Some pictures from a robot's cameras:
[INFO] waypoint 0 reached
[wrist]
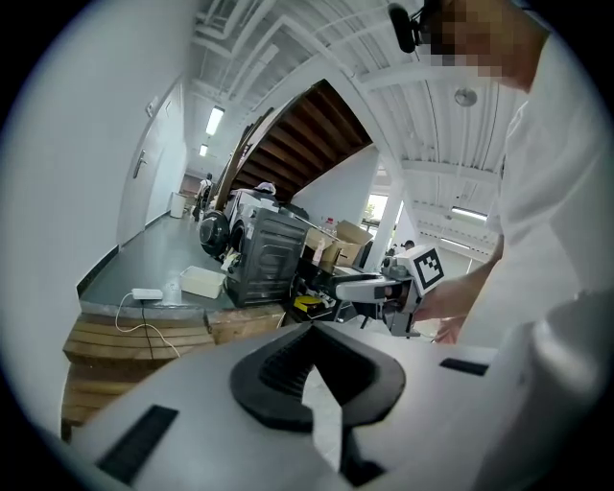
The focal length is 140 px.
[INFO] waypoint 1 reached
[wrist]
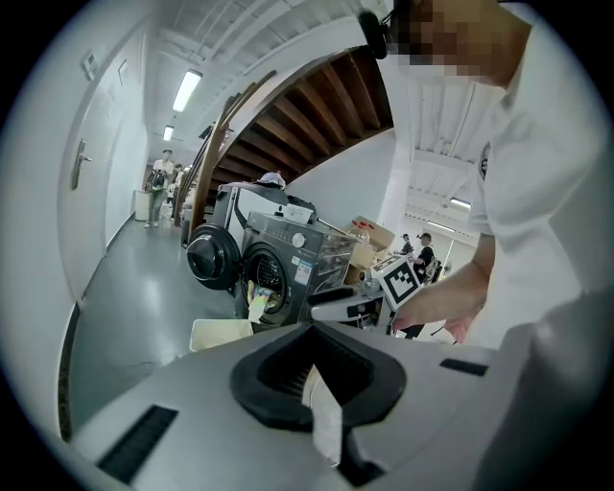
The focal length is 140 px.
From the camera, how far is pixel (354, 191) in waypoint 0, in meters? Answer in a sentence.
Pixel (354, 191) in waypoint 0 appears at a camera distance of 2.13 m.

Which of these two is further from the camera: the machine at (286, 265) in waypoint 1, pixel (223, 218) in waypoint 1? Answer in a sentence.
Comparing pixel (223, 218) in waypoint 1 and the machine at (286, 265) in waypoint 1, the more distant object is pixel (223, 218) in waypoint 1.

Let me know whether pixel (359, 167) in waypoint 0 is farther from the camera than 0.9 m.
yes

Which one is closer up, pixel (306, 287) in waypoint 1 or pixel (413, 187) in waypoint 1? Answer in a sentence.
For pixel (306, 287) in waypoint 1 versus pixel (413, 187) in waypoint 1, closer to the camera is pixel (306, 287) in waypoint 1.

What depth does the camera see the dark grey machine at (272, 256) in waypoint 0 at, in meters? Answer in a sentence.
The estimated depth of the dark grey machine at (272, 256) in waypoint 0 from the camera is 1.19 m.

